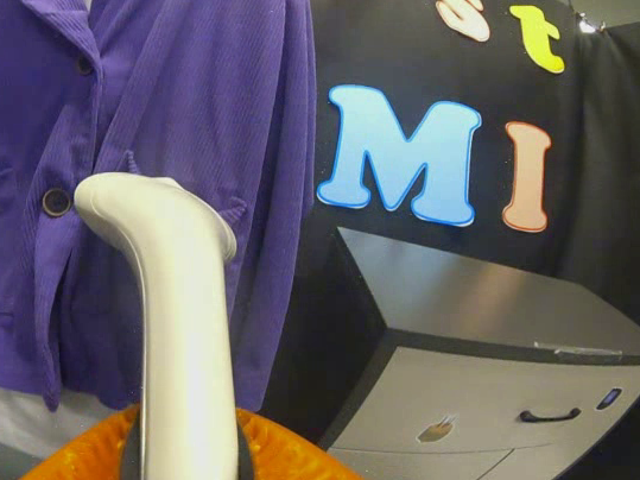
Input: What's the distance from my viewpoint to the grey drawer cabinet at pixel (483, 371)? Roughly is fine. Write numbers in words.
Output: Two hundred ninety-nine millimetres
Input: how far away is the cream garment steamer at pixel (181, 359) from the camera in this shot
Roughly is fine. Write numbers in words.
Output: One hundred nine millimetres
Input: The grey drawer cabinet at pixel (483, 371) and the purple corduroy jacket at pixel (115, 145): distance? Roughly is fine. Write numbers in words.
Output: Three hundred fifty-two millimetres
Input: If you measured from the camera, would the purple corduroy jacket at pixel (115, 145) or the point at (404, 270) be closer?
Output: The purple corduroy jacket at pixel (115, 145)
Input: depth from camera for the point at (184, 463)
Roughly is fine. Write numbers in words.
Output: Eighty-seven millimetres
